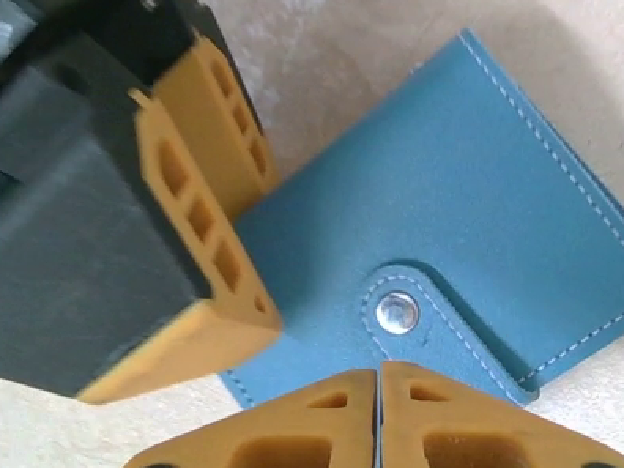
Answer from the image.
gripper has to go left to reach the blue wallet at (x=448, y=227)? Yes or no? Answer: No.
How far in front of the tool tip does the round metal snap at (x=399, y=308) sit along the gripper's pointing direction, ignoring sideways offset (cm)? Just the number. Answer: 4.5
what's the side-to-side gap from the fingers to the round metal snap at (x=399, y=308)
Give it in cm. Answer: 0.4 right
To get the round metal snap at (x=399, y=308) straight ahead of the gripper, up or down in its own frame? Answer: down
